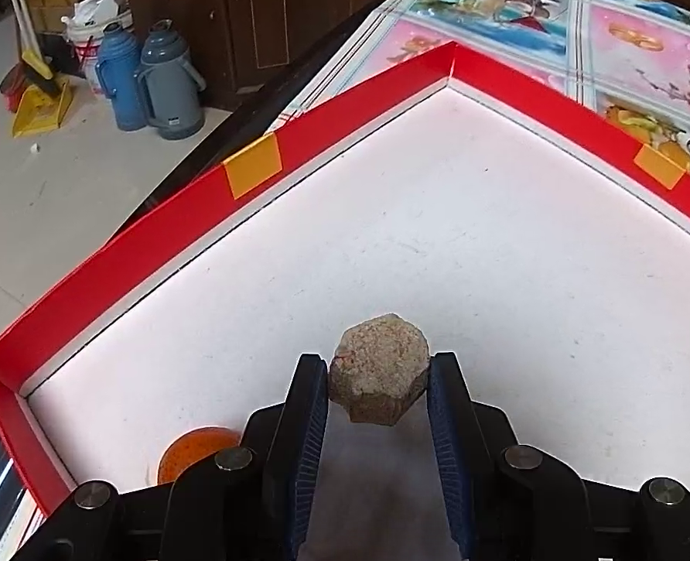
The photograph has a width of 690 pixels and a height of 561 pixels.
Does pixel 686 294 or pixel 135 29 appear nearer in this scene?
pixel 686 294

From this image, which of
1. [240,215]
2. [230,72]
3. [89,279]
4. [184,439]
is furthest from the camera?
[230,72]

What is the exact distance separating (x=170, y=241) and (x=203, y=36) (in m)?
1.462

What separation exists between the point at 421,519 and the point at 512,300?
9.2 centimetres

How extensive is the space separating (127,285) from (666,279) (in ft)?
0.765

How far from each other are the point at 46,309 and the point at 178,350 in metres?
0.051

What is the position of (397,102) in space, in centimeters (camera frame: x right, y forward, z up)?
(2.8, 24.4, 9.4)

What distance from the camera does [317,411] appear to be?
0.336 feet

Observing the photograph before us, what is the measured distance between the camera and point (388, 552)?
0.432 feet

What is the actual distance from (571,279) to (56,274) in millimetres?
1444

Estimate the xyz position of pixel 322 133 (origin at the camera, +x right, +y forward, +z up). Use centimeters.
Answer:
(-1.1, 21.5, 6.7)

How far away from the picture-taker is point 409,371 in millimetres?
126

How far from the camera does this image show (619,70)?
320 millimetres

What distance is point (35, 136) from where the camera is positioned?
1.653 metres

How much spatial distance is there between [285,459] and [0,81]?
2931 mm

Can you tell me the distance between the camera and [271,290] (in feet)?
0.609

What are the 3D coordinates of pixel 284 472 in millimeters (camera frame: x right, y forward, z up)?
(-10, 76, -32)

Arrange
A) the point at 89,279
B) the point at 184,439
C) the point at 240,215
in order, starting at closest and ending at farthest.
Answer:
the point at 184,439 → the point at 89,279 → the point at 240,215

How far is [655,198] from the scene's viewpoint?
212mm

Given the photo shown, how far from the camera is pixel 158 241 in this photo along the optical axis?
0.569 feet

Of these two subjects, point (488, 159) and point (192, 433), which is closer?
point (192, 433)

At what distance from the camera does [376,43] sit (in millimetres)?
302

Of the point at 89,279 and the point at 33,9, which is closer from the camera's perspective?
the point at 89,279
